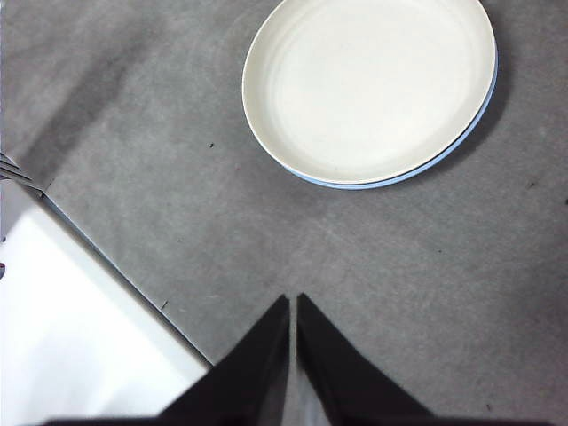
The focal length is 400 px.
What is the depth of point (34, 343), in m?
0.400
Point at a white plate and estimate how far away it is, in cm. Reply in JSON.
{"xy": [369, 88], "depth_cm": 34.6}
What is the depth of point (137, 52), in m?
0.471
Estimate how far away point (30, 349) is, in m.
0.400
